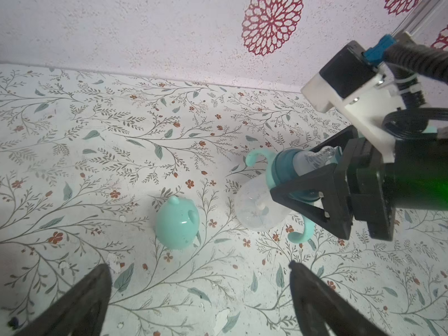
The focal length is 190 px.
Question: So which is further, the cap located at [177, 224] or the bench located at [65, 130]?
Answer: the bench

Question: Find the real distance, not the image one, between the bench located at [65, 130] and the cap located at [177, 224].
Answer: about 27.6 centimeters

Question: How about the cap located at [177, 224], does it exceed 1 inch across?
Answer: yes

